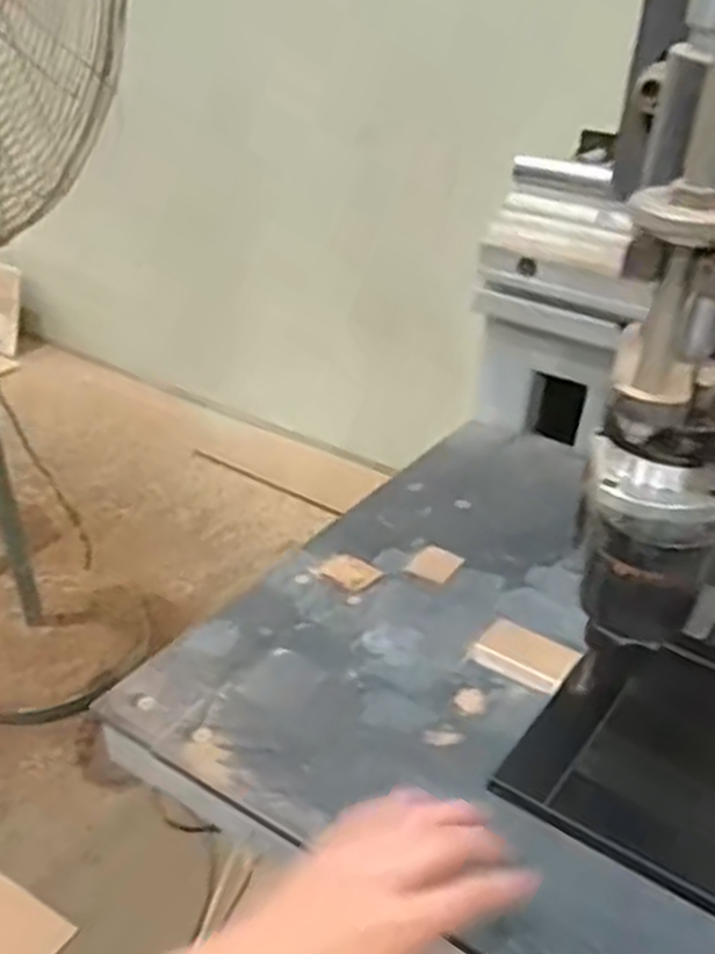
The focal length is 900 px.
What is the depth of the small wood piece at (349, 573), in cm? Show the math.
Edge pixels: (315, 571), (382, 571)
Physical size ≈ 5.7 cm
Size in the image = 382 − 315 = 67 px
Distance = focal length × physical size / size in the image = 900 × 5.7 / 67 = 76.6 cm
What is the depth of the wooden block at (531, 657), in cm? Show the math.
Edge pixels: (481, 634), (567, 676)
Physical size ≈ 7.1 cm
Size in the image = √((567 − 481)² + (676 − 634)²) = 96 px
Distance = focal length × physical size / size in the image = 900 × 7.1 / 96 = 66.6 cm
